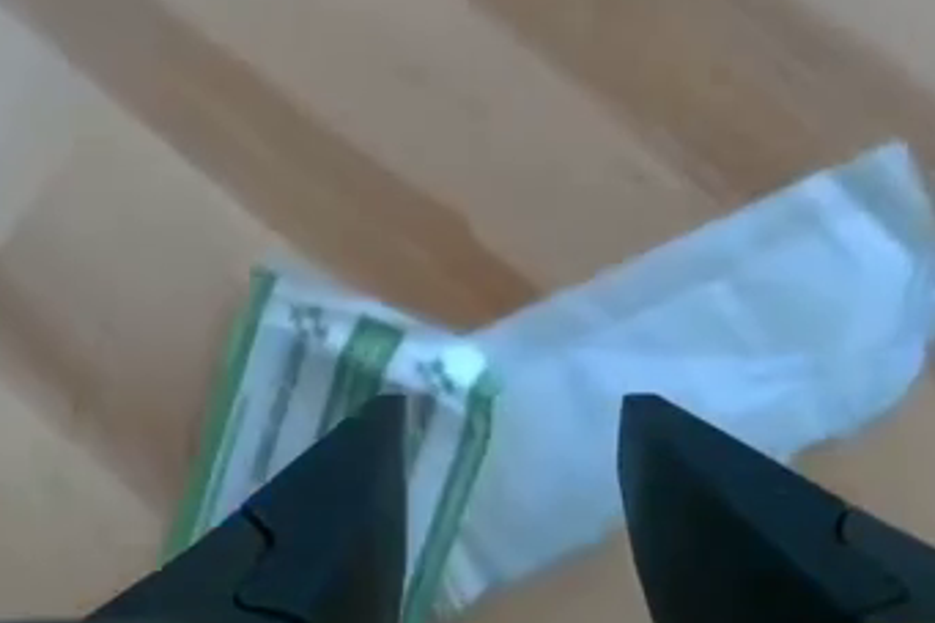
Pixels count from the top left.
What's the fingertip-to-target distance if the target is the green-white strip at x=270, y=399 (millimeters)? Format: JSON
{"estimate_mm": 42}
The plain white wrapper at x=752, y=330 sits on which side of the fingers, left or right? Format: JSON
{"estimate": "right"}
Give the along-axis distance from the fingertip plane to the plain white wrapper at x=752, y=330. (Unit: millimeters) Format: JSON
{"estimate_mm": 22}
